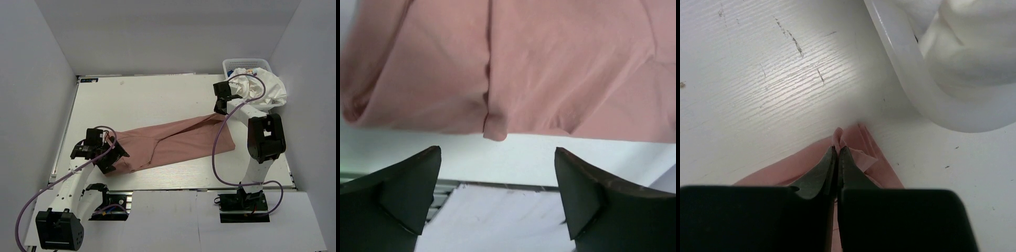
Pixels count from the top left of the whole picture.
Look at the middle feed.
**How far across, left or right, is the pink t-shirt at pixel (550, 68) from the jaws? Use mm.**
52mm to the right

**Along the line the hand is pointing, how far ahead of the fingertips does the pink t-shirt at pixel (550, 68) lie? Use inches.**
3.9in

